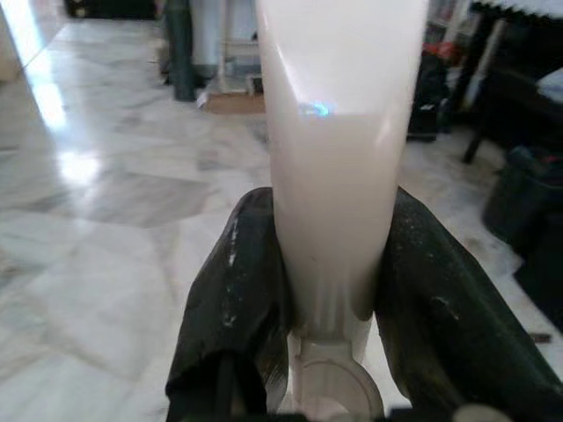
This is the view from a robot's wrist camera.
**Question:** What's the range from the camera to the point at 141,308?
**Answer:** I'd estimate 90.9 cm.

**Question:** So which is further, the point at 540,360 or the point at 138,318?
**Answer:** The farther one is the point at 138,318.

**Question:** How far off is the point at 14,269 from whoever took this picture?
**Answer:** Maybe 96.4 cm.

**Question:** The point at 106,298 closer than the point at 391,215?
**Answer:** No

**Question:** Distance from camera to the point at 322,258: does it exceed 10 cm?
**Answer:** No

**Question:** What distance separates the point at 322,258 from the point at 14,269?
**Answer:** Approximately 117.2 cm.

